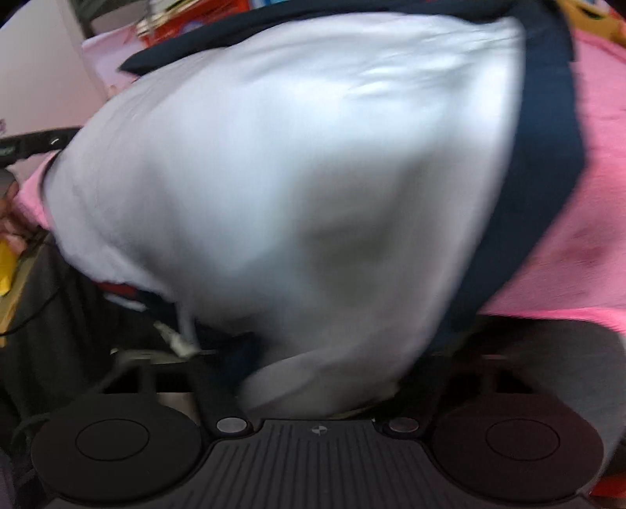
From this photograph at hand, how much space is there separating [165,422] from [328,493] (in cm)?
3.9

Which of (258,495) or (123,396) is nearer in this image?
(258,495)

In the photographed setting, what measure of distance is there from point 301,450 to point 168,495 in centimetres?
2.8

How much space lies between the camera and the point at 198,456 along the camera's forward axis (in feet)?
0.150

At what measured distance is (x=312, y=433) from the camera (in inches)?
2.20

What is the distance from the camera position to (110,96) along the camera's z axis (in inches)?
20.35

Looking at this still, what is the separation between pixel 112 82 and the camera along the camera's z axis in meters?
0.503

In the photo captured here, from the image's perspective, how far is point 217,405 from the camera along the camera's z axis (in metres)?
0.065

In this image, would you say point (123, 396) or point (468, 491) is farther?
point (123, 396)

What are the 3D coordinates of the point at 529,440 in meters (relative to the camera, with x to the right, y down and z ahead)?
(0.045, 0.036, 0.042)

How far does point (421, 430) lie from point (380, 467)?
0.016 metres

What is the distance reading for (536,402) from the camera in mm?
53

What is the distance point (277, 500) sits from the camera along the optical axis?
0.122 ft

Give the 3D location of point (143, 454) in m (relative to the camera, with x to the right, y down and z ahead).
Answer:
(-0.035, 0.036, 0.042)

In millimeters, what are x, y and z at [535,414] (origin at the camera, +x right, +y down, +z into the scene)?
(52, 34, 50)

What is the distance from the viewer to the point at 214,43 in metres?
0.213

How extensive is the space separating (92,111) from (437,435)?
2.793ft

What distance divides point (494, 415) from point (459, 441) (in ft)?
0.044

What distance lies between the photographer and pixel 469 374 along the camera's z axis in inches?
2.99
